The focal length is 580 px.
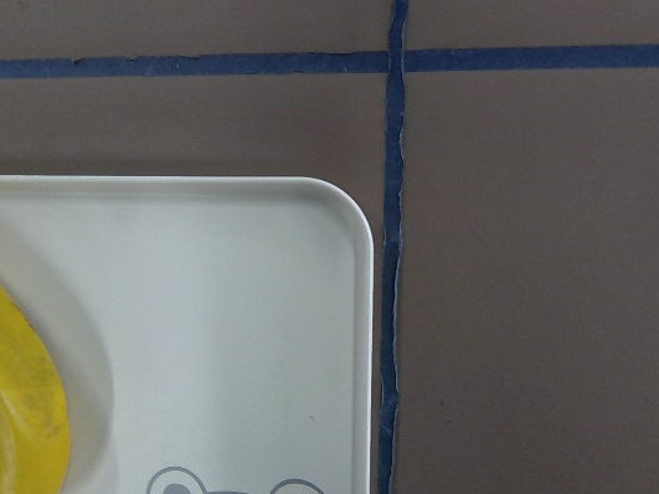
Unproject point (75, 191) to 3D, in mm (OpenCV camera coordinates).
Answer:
(-134, -29, 309)

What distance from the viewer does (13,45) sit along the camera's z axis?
12.16 inches

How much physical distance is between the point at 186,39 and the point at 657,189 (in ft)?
0.771

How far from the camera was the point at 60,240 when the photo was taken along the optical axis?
1.032ft

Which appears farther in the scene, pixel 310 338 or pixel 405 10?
pixel 310 338

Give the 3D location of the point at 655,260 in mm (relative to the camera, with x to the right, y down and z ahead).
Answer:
(150, 6, 259)

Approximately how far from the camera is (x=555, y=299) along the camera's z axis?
27.0 cm

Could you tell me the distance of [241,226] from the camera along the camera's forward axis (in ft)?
0.962

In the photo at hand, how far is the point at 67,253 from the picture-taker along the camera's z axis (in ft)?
1.032

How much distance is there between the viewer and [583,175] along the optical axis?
0.261 meters

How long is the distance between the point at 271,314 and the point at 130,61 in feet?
0.483

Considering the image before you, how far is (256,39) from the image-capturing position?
0.929ft

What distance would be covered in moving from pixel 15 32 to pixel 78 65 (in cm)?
4.0

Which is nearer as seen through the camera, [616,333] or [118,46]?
[616,333]

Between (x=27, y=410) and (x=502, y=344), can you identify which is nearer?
(x=502, y=344)

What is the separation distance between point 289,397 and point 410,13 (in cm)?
19.8

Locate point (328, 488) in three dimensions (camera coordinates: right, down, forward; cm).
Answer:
(-0.1, 12.5, 29.9)

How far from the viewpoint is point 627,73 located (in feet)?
0.830

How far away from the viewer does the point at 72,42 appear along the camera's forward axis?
30.2cm

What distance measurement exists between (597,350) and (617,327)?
0.014 metres

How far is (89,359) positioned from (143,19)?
18.1cm
